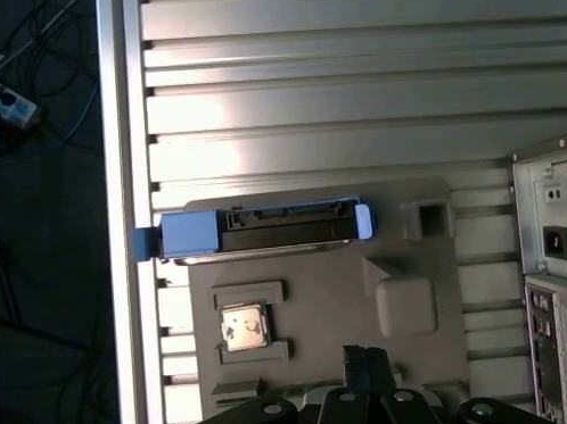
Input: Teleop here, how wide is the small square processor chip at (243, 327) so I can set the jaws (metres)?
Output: It measures about 0.036 m.
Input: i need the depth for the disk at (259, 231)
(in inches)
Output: Approximately 8.6 in.
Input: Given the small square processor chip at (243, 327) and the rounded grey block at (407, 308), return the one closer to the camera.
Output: The rounded grey block, it seems.
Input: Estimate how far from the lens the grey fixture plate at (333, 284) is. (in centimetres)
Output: Roughly 36.6 cm from the viewpoint.
